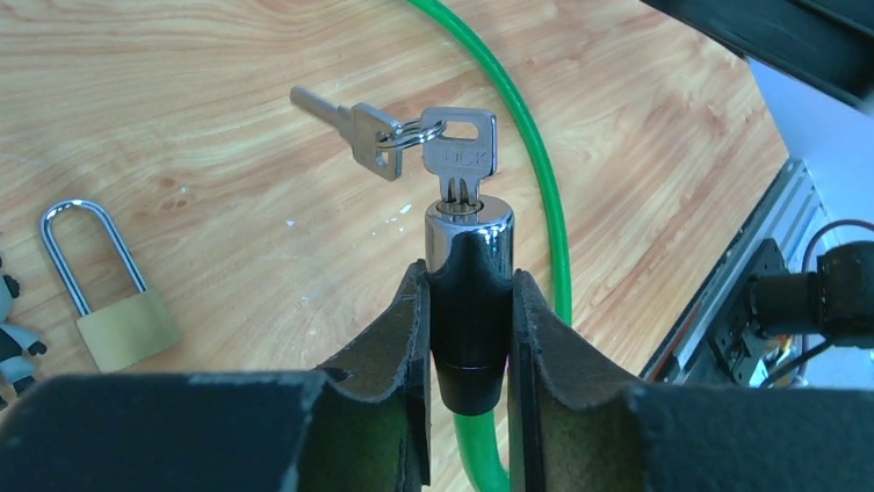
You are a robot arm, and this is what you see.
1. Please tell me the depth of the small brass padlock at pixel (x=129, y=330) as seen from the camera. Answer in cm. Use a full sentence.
Measured from the camera, the small brass padlock at pixel (x=129, y=330) is 20.3 centimeters away.
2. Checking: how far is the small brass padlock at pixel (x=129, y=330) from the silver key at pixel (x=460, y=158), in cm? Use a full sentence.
A straight line from the small brass padlock at pixel (x=129, y=330) to the silver key at pixel (x=460, y=158) would be 17.2 centimeters long.
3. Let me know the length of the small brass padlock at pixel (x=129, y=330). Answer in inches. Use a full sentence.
Taking its longest dimension, the small brass padlock at pixel (x=129, y=330) measures about 2.9 inches.
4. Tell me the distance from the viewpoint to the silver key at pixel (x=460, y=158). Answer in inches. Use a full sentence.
From the lens, the silver key at pixel (x=460, y=158) is about 4.7 inches away.
